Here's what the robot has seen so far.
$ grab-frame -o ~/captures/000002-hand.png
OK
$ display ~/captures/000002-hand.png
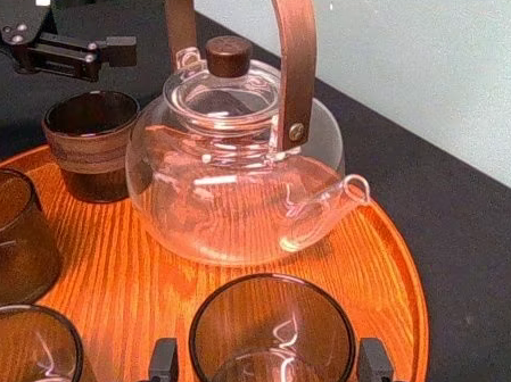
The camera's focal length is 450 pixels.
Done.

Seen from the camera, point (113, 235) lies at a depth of 303 mm.
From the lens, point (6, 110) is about 455 mm away.
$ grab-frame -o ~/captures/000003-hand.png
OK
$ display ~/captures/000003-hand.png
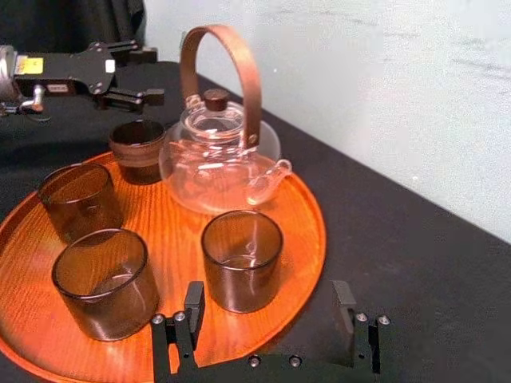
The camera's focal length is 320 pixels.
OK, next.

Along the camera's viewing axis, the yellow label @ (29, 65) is 331 mm out.
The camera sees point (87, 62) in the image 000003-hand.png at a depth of 351 mm.
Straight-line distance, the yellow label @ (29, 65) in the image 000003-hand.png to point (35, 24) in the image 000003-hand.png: 663 mm.
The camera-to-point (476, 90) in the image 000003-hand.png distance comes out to 317 mm.
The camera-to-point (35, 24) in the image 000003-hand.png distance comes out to 812 mm.
